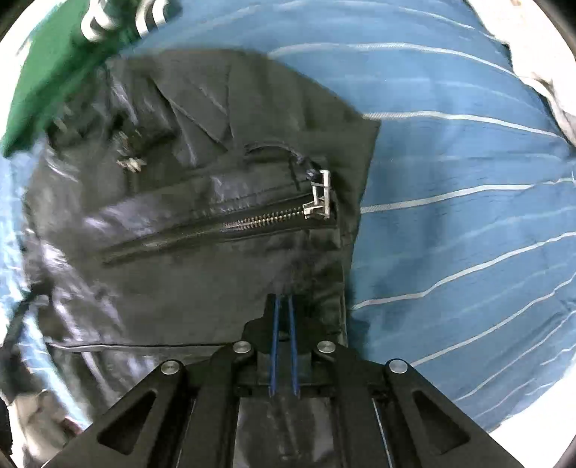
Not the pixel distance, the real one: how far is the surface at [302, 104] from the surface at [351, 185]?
~68 mm.
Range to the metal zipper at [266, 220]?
~153 mm.
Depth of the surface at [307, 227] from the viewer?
~150 mm.
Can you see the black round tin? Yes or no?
No.
